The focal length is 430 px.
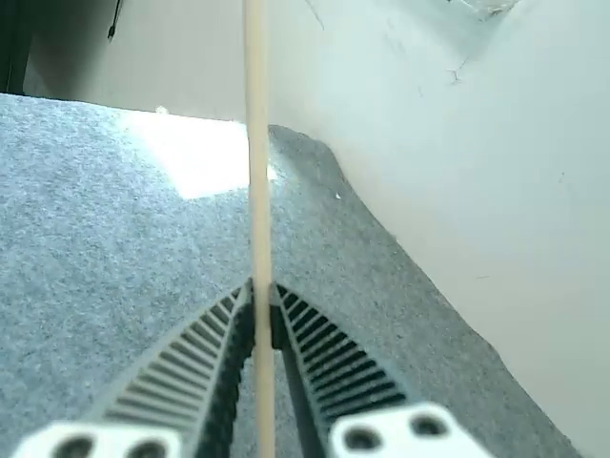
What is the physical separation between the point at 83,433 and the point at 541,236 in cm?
43.0

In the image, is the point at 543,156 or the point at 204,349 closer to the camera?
the point at 204,349

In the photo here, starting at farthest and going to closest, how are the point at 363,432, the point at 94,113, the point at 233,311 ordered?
1. the point at 94,113
2. the point at 233,311
3. the point at 363,432

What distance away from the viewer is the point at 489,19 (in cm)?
41.7

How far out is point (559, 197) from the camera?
0.395 meters

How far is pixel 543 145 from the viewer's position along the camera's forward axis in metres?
0.398

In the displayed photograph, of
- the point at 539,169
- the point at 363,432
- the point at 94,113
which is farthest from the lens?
the point at 539,169

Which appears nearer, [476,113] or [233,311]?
[233,311]

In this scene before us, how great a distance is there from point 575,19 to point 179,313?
395mm

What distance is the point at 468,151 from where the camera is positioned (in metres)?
0.448

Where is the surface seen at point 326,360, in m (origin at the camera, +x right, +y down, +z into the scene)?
(0.006, 0.030, 0.096)

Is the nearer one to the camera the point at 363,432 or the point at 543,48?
the point at 363,432

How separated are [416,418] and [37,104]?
287mm

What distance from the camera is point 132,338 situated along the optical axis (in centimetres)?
22.5

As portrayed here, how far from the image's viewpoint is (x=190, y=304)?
0.827ft

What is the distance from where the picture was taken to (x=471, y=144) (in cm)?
44.5

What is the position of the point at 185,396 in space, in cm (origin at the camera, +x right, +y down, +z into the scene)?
(-2.2, 3.3, 8.5)

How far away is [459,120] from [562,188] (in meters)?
0.118

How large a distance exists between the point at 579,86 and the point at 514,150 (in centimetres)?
7.4

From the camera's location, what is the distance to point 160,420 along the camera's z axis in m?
0.080

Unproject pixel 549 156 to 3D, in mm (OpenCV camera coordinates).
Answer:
(228, -64, 396)

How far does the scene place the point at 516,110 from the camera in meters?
0.411

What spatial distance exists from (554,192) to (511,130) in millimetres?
70
